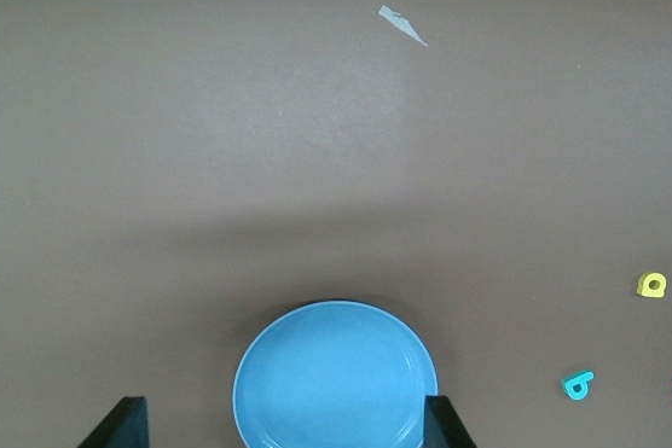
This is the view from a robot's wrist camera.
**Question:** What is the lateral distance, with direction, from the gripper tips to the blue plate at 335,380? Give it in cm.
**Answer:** right: 2.8

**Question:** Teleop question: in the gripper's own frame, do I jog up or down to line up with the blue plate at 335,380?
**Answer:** down

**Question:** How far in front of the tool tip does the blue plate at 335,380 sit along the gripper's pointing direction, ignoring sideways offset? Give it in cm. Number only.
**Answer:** 29.3

